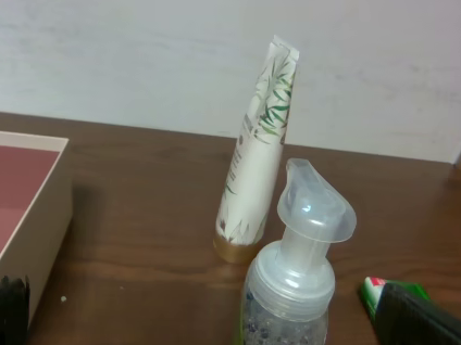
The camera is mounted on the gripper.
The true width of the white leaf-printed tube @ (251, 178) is 4 centimetres.
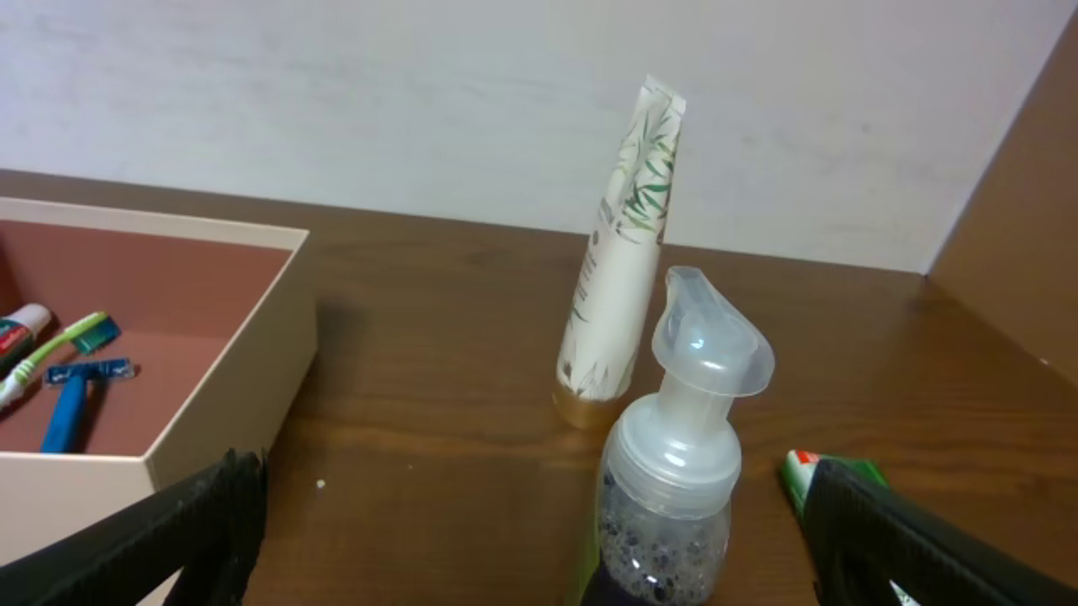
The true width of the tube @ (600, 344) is 4 centimetres.
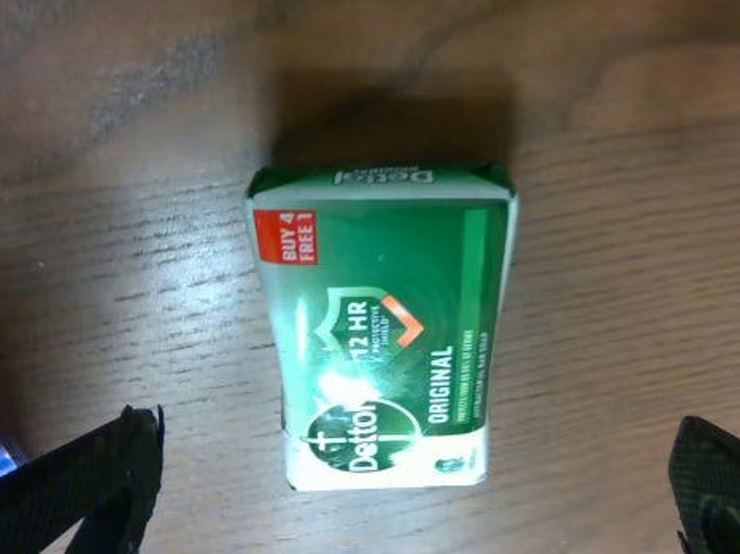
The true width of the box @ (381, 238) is 5 centimetres.
